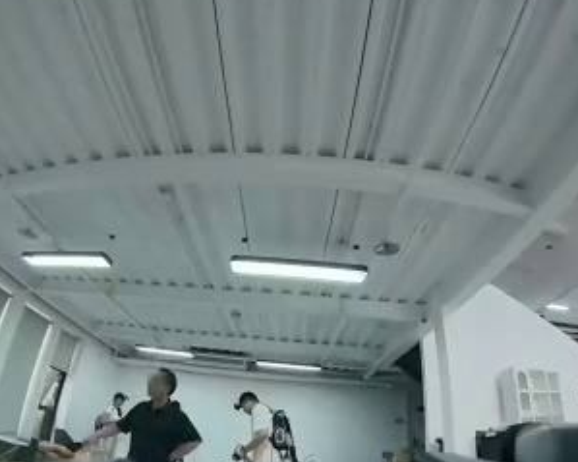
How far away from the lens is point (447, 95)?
149.2cm

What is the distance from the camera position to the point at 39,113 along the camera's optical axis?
65.23 inches

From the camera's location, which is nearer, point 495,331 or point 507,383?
point 507,383

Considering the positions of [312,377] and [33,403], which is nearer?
[33,403]

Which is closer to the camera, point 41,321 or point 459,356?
point 459,356

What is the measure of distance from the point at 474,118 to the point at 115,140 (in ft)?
7.400

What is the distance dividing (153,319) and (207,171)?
3506 mm

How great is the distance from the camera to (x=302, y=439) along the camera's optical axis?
441.4cm

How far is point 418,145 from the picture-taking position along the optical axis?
5.875ft

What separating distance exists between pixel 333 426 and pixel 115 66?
19.123ft

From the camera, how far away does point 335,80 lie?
5.169 ft

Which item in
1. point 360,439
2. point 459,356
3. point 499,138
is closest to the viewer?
point 499,138

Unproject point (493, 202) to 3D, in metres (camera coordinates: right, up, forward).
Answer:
(1.367, 0.263, 1.807)

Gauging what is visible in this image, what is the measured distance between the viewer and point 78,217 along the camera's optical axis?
8.151 feet

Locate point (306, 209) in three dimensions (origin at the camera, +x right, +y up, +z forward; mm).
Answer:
(135, 168, 2320)

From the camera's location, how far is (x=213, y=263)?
300.3 cm

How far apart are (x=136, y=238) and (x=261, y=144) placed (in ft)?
5.441

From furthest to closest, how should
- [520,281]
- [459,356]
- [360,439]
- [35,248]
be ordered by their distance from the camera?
1. [520,281]
2. [360,439]
3. [35,248]
4. [459,356]

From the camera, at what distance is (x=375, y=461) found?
13.733ft

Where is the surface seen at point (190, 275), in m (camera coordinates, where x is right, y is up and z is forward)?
(-1.125, -0.474, 3.205)

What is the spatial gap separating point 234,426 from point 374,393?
283.9 cm

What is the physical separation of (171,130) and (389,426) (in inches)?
229.77

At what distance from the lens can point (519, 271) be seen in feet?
21.751
